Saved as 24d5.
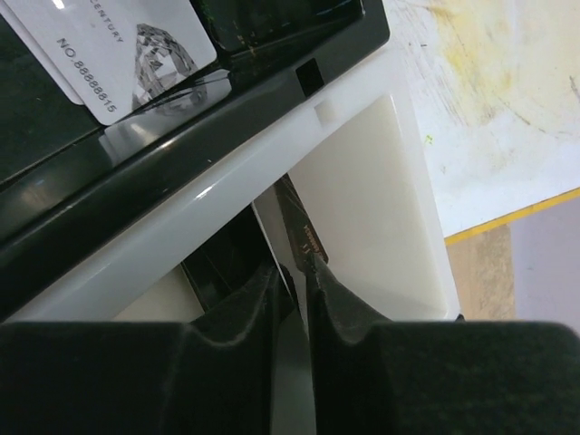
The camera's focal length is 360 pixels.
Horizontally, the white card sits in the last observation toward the left.
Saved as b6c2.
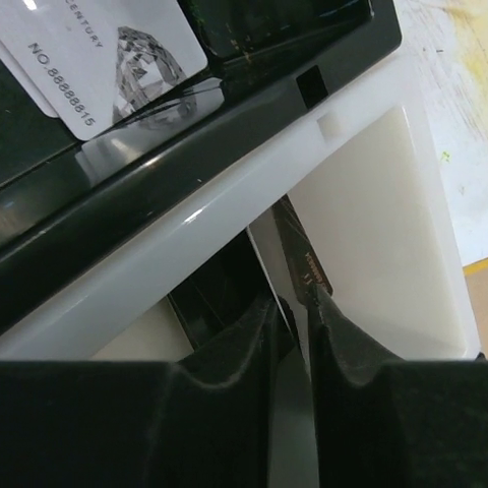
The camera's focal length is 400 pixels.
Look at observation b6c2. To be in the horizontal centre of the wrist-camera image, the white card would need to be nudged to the right.
